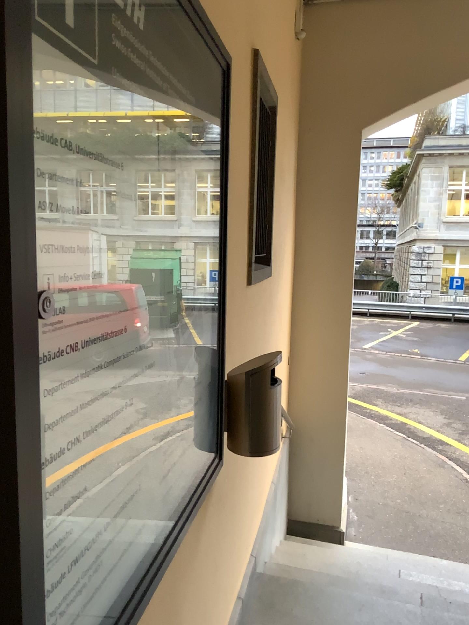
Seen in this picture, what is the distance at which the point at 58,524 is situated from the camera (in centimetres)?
65

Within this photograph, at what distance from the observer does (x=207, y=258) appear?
4.35 feet

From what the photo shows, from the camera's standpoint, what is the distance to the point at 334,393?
13.5 feet

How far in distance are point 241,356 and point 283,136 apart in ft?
4.74

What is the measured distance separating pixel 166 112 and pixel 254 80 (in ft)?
3.39

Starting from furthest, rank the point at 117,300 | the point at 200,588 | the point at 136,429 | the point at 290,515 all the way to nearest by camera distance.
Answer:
the point at 290,515 > the point at 200,588 > the point at 136,429 > the point at 117,300

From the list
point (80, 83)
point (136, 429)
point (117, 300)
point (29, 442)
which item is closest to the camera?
point (29, 442)

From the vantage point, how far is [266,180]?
2.73 meters

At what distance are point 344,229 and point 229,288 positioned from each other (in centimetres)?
239

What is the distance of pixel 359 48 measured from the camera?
3.77 metres

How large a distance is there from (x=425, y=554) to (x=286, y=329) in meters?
2.32

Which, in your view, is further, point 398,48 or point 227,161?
point 398,48

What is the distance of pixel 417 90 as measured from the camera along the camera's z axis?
12.1ft

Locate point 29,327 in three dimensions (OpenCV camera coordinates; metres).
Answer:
(-0.21, 0.02, 0.52)

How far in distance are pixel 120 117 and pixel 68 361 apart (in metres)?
0.38

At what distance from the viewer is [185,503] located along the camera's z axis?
118 cm

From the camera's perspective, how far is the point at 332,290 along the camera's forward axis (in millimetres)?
4008

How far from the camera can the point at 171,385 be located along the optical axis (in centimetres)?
108

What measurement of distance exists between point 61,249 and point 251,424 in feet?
3.73

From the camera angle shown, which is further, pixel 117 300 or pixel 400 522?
pixel 400 522

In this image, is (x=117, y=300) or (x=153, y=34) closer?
(x=117, y=300)

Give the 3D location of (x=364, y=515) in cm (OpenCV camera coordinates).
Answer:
(118, 189, 466)

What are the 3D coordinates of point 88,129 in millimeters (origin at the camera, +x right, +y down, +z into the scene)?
(-194, -235, 689)
